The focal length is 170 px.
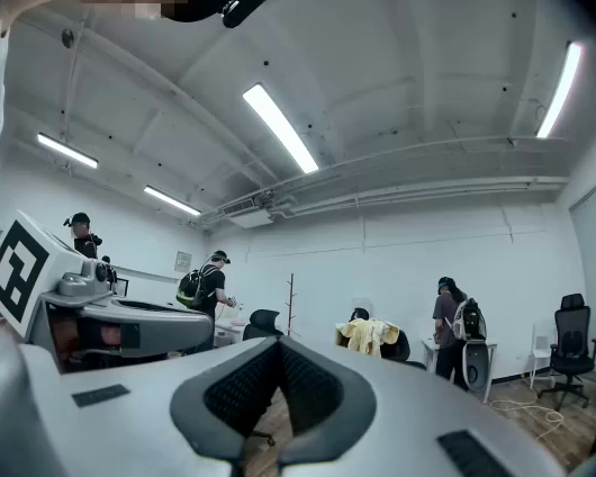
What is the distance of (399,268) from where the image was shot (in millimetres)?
2335

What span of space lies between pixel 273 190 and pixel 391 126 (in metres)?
2.119

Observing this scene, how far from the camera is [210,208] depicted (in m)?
3.501

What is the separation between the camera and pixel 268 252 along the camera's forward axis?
3.499 metres

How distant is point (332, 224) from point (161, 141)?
327.8 cm

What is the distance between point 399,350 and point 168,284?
456.9 cm

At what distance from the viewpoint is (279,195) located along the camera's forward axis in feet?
10.146

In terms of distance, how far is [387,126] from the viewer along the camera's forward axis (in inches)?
88.85

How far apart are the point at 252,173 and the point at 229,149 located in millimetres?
559

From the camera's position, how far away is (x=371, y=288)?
242.0cm

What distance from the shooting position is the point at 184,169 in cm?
270.3

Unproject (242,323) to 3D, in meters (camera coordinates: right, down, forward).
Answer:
(-0.965, 1.495, 2.681)

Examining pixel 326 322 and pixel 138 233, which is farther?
pixel 138 233

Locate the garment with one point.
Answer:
[368, 335]

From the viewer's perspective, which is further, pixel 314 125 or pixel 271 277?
pixel 271 277

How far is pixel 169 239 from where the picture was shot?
11.679ft

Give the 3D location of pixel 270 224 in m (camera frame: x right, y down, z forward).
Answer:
(-0.609, -0.315, 3.730)
